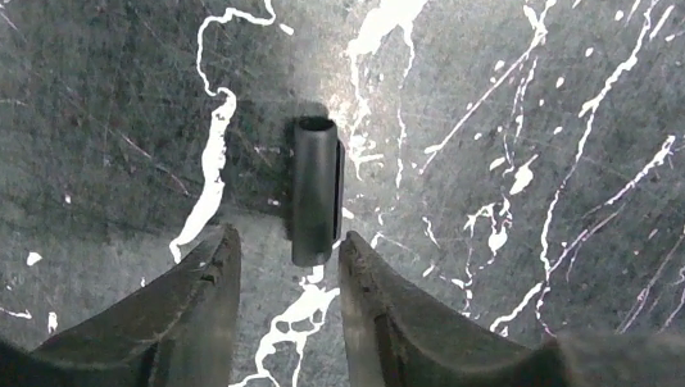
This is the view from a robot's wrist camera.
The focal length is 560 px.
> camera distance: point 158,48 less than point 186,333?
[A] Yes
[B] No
B
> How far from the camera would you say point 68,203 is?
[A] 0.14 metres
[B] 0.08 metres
A
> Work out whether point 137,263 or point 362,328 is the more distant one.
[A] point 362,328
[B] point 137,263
B
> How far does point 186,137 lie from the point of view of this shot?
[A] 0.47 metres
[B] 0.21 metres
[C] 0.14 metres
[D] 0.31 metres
C
